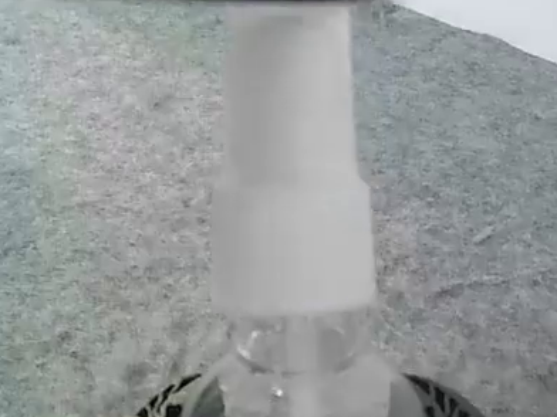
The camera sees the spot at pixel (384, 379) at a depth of 10.6 centimeters.
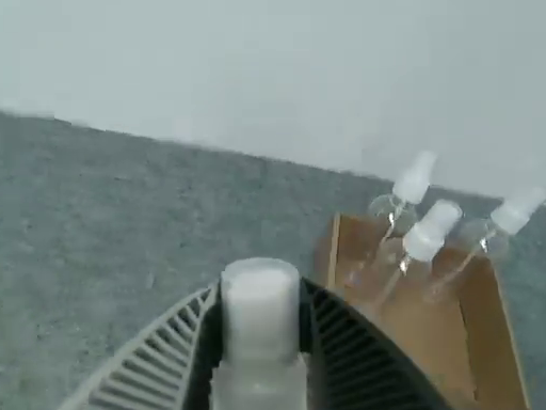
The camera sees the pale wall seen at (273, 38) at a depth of 54.9 centimeters.
